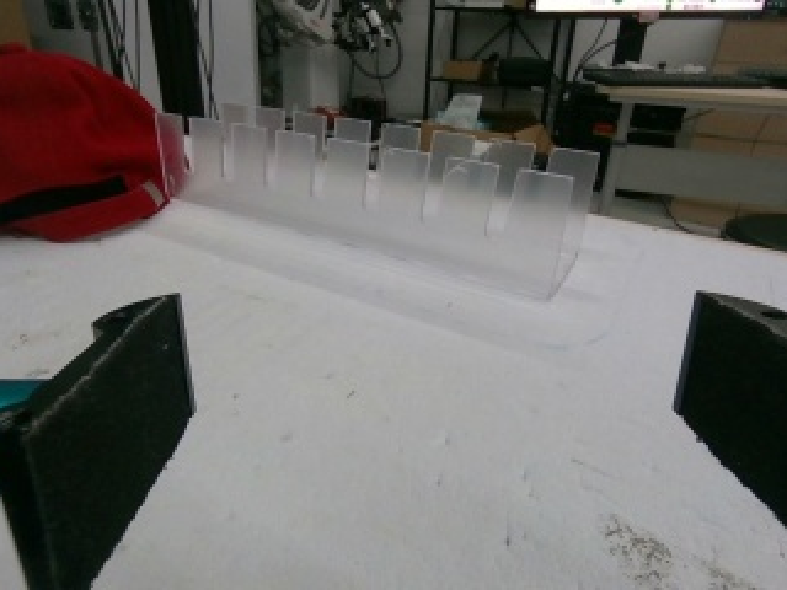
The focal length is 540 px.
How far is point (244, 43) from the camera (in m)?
2.374
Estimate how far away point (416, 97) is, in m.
3.157
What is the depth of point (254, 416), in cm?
19.6
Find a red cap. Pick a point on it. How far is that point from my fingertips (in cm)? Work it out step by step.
Where the fingertips would meet: pixel (417, 325), depth ≈ 11.2 cm
Red cap: pixel (33, 163), depth ≈ 32.5 cm
Ahead = object depth − fingertip depth = 32.5 − 11.2 = 21.3 cm
Right of the fingertips ≈ -21.8 cm
Down from the fingertips ≈ -8.7 cm
Total distance = √(ahead² + right² + down²) = √(21.3² + (-21.8)² + (-8.7)²) = 31.7 cm
